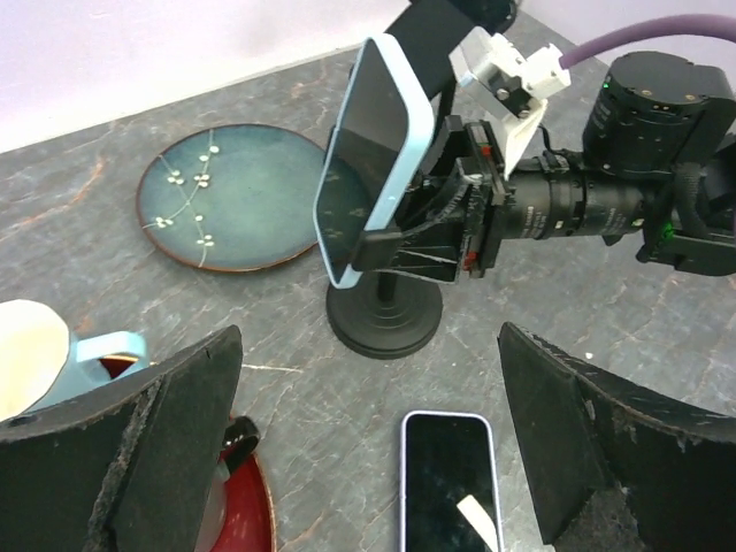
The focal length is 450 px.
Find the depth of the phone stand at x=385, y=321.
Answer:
0.412 metres
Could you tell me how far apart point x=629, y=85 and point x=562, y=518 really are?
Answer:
0.234 metres
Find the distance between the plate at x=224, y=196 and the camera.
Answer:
0.490 metres
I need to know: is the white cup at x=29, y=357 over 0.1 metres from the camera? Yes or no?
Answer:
Yes
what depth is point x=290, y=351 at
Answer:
0.407 metres
